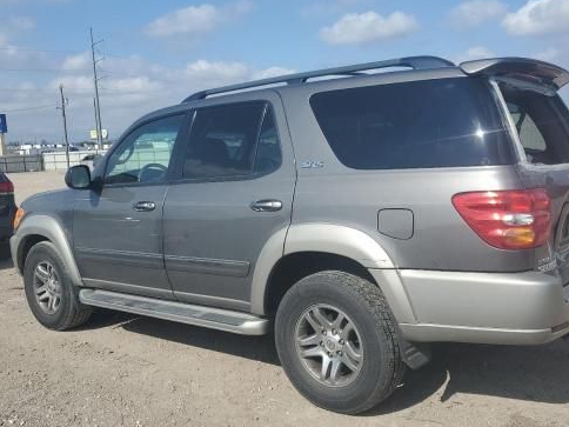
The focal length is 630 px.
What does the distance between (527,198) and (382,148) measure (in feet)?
2.77

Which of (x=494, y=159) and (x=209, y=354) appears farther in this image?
(x=209, y=354)

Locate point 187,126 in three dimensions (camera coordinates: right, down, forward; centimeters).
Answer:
(-70, -62, 461)

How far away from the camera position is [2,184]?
8.98 m

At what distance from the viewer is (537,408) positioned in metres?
3.57

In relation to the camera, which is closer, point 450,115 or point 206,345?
point 450,115

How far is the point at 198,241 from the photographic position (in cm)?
427

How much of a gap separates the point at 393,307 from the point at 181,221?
1717mm

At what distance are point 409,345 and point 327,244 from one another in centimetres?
72

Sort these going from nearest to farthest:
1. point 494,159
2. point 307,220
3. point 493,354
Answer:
point 494,159
point 307,220
point 493,354

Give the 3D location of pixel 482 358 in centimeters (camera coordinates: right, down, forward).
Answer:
(141, 103, 438)

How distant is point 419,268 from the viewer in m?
3.24

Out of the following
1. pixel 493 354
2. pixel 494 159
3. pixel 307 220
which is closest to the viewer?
pixel 494 159

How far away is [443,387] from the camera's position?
394 centimetres

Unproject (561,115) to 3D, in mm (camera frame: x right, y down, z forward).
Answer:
(1854, -654, 4154)

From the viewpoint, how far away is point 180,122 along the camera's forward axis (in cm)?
468

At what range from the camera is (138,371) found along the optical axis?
4522 millimetres

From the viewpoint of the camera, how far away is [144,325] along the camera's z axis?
5.67 m

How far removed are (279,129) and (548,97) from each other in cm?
178

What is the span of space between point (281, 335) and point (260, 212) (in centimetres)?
77

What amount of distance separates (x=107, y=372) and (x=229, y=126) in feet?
6.40

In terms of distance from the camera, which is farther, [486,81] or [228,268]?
[228,268]

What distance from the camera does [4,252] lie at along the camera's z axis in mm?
9776
